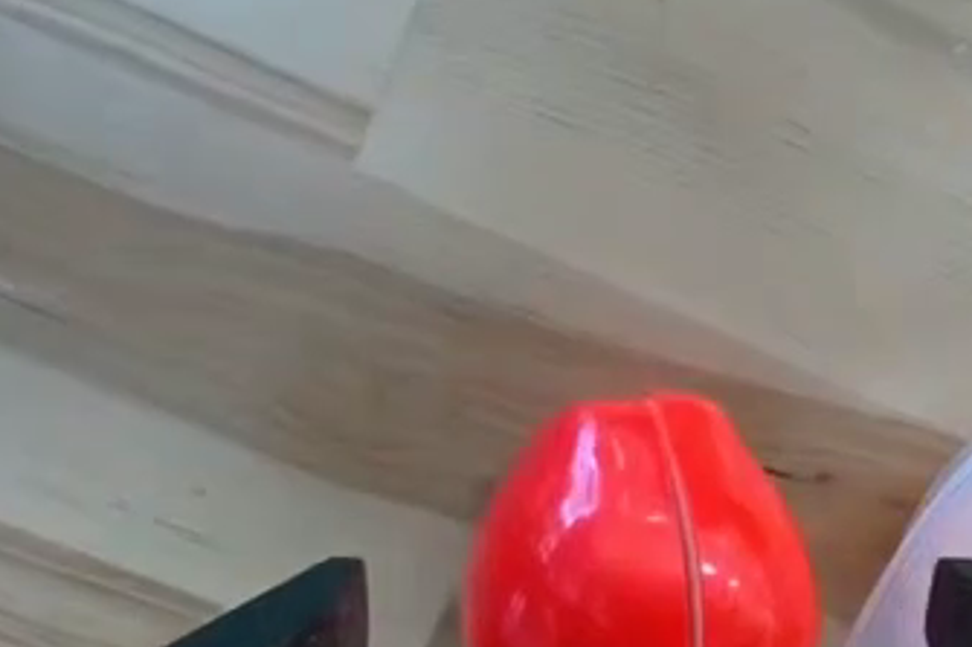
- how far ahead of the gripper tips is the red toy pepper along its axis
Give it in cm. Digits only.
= 3.4
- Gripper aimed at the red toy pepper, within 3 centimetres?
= yes
